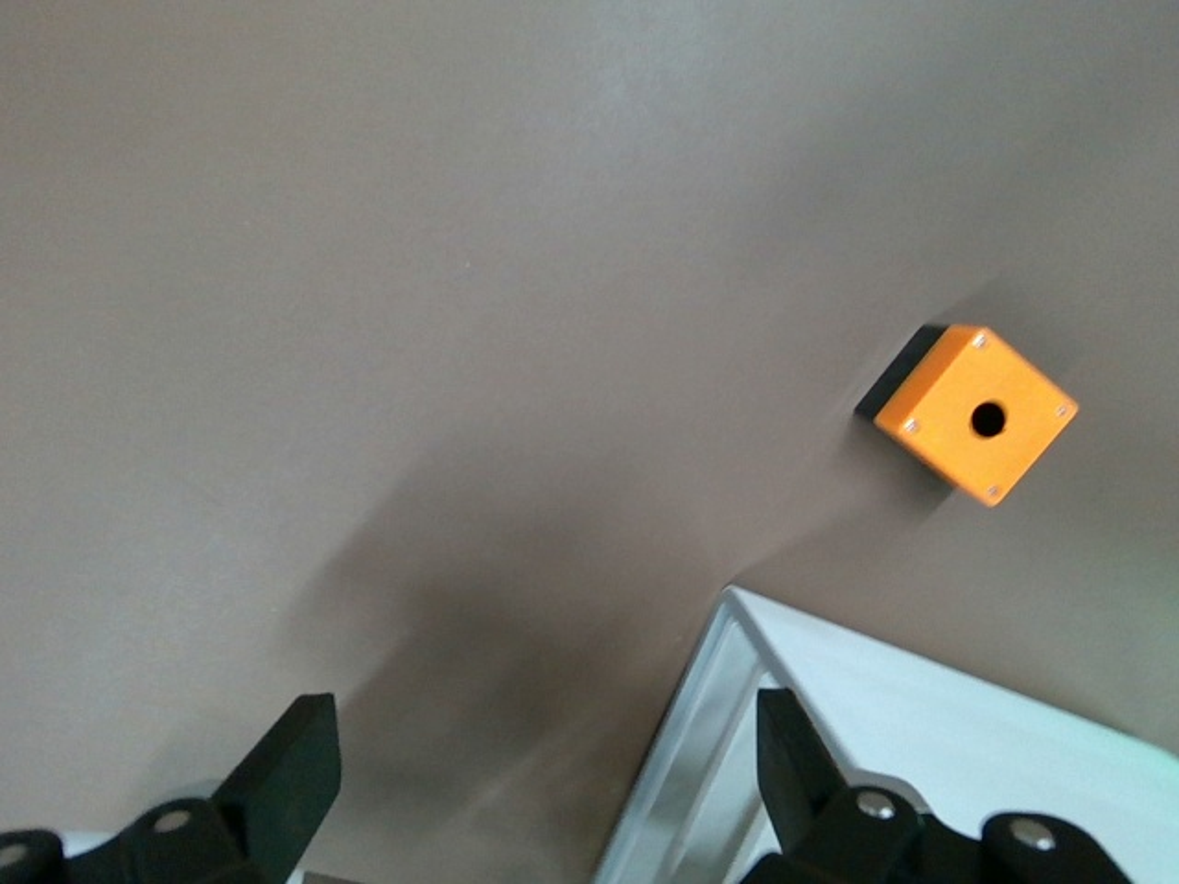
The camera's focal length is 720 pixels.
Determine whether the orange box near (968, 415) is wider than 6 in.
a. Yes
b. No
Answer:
b.
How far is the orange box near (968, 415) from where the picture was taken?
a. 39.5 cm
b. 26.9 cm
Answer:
a.
